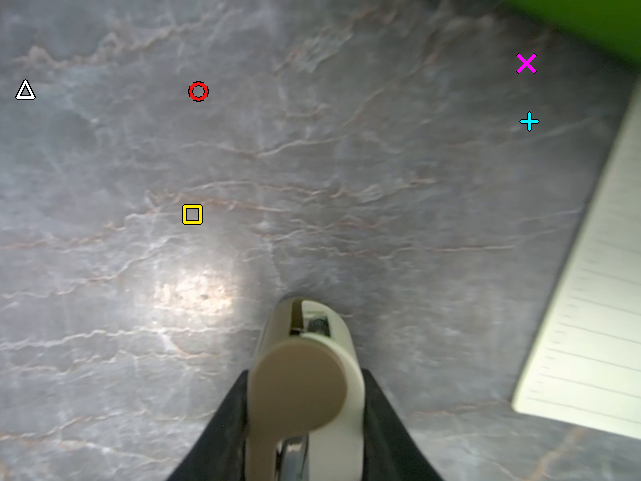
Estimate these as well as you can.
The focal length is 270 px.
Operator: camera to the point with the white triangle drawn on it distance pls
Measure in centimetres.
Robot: roughly 7.8 cm
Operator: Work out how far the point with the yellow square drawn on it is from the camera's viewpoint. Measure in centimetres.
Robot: roughly 9.0 cm
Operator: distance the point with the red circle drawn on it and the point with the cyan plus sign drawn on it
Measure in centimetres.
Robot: roughly 10.8 cm
